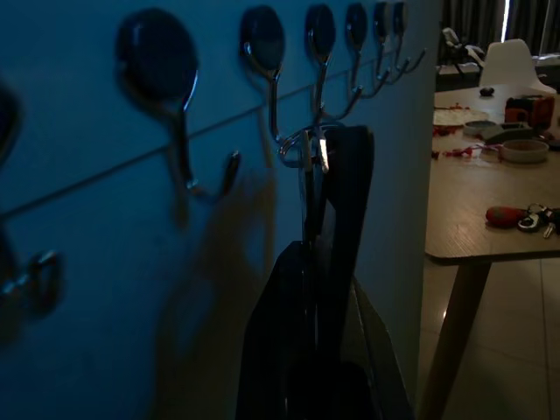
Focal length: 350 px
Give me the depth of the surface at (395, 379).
Roughly 7 cm
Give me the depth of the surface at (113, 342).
Roughly 8 cm
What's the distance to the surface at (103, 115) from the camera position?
Roughly 7 cm
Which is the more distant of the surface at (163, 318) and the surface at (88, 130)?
The surface at (163, 318)
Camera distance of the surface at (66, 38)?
Roughly 6 cm
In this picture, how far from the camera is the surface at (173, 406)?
Roughly 11 cm
